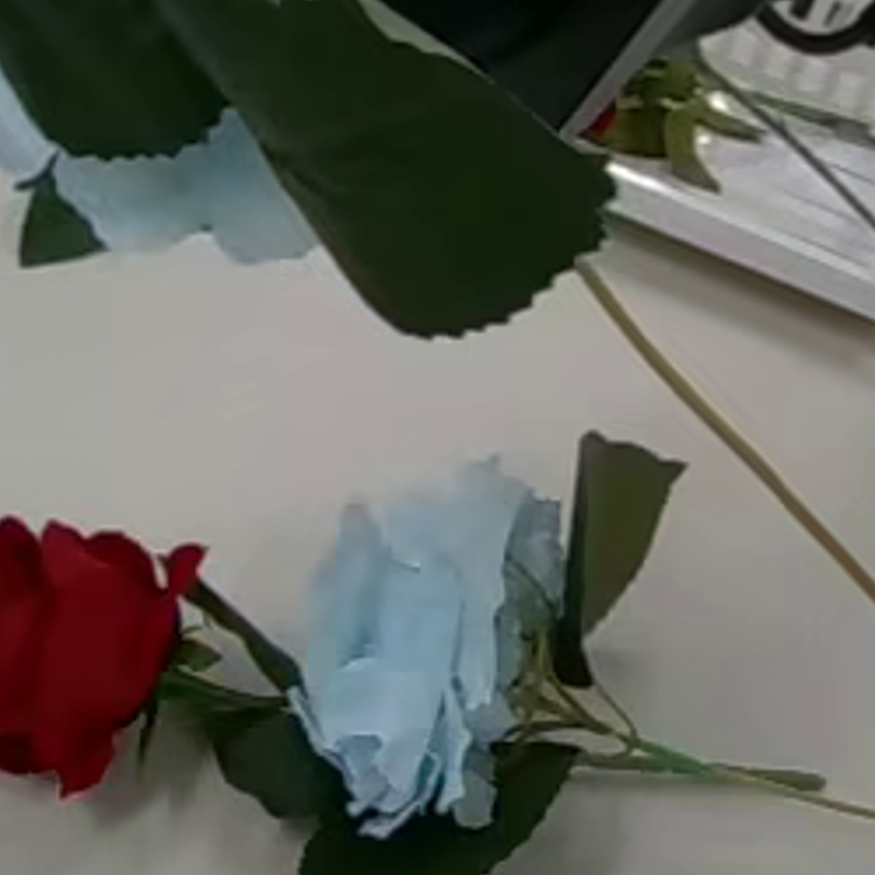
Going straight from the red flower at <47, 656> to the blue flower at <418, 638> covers 0.109 m.
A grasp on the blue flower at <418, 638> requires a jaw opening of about 0.069 m.
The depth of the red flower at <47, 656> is 0.404 m.
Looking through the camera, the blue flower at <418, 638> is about 0.407 m away.
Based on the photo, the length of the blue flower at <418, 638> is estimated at 0.118 m.
